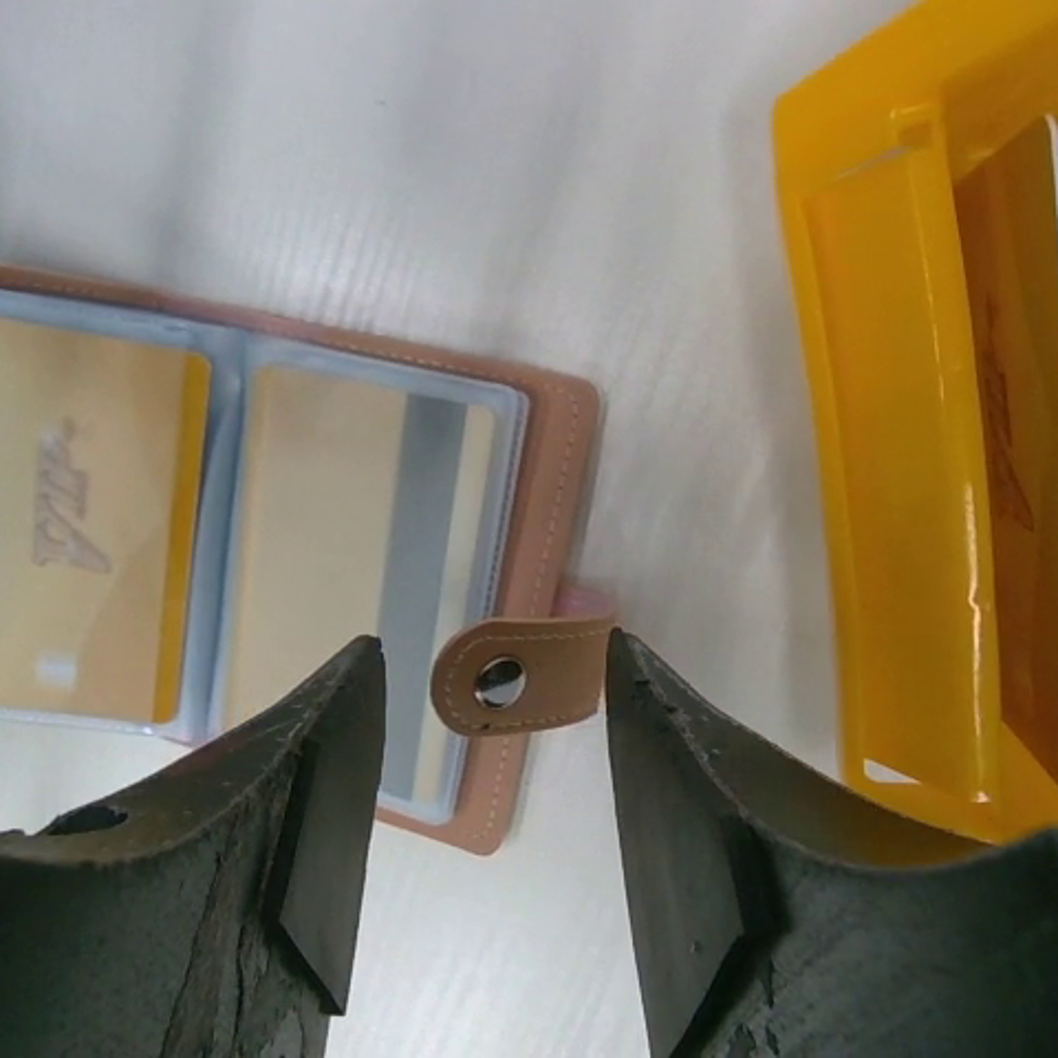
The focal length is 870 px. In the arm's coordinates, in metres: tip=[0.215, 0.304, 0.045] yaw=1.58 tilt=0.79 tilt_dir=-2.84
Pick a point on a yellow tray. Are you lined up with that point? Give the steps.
Yellow tray: pixel (849, 133)
Going straight down, the gripper lands at: (496, 653)
Error right in the picture: about 0.053 m
Error up in the picture: about 0.079 m
Picture right, in the arm's axes = (cos(yaw), sin(yaw)) = (cos(1.58), sin(1.58)) = (-0.009, 1.000)
Picture up, in the arm's axes = (-sin(yaw), cos(yaw)) = (-1.000, -0.009)
Move = error right * picture right + error up * picture up = 0.053 * (-0.009, 1.000) + 0.079 * (-1.000, -0.009) = (-0.079, 0.052) m
Target = tip + move = (0.215, 0.304) + (-0.079, 0.052) = (0.136, 0.356) m
Distance to move = sqrt((-0.079)^2 + 0.052^2) = 0.095 m
Lined up (within 0.02 m)? 0.095 >= 0.02, so no
